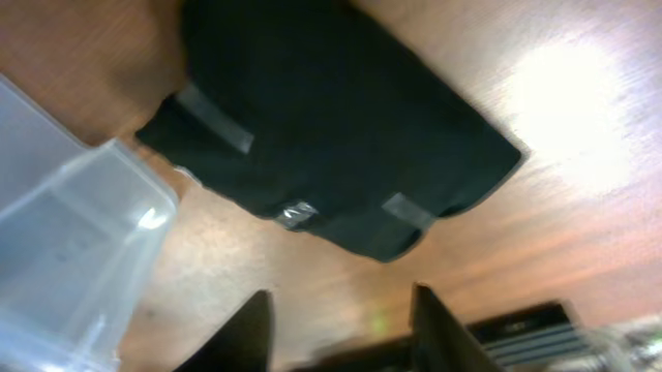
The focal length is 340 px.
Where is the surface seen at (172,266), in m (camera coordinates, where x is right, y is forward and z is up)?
(-0.143, 0.307, -0.075)

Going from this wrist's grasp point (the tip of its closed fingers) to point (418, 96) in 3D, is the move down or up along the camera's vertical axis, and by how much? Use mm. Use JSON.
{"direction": "up", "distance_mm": 83}

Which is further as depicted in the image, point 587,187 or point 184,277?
point 184,277

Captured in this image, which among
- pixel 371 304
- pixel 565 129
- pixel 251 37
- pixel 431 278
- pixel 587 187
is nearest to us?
pixel 251 37

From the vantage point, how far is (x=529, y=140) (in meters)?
0.22

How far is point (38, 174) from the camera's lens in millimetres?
249

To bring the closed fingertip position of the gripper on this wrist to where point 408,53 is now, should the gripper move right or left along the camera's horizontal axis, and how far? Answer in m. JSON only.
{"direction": "right", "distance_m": 0.044}

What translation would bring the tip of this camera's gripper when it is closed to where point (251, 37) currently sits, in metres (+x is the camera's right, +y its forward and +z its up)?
(-0.039, 0.076, 0.110)

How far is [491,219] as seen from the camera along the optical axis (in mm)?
258

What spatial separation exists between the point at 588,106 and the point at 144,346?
1.612 ft

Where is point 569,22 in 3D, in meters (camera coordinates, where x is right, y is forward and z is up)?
(0.126, 0.174, 0.085)

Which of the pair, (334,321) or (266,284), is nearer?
(266,284)

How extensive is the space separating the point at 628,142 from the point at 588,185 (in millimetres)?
36

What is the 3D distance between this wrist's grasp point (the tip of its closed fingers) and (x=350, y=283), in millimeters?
224

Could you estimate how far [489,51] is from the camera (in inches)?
7.24

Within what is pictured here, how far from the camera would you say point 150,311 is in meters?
0.35

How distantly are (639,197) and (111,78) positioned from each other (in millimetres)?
367

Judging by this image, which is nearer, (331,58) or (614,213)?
(331,58)

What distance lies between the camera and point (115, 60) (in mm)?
197

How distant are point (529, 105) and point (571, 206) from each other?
0.321 ft

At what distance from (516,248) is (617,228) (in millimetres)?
73

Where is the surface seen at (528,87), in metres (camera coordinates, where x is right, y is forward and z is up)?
(0.117, 0.195, 0.057)

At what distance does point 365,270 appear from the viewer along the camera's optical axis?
29.9 centimetres

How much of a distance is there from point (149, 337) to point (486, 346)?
0.37 meters

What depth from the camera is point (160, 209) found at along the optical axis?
0.867ft

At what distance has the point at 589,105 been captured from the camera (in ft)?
0.66

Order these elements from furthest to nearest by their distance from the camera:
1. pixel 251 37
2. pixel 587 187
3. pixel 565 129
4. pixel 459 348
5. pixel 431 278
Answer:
pixel 431 278 > pixel 587 187 > pixel 565 129 > pixel 251 37 > pixel 459 348
